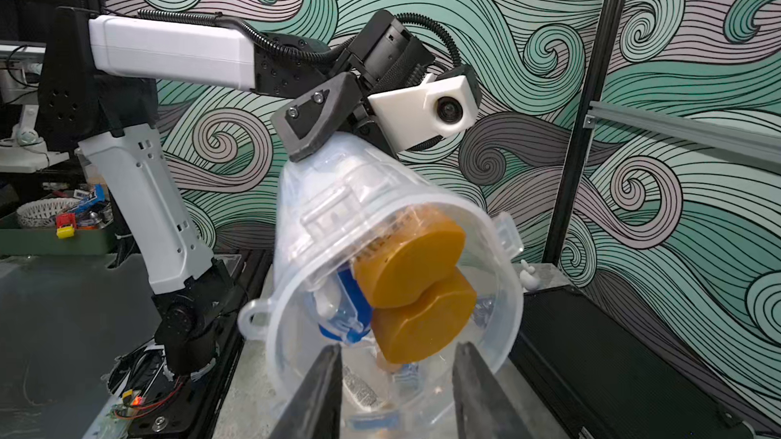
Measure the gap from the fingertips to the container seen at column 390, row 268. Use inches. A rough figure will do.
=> 1 inch
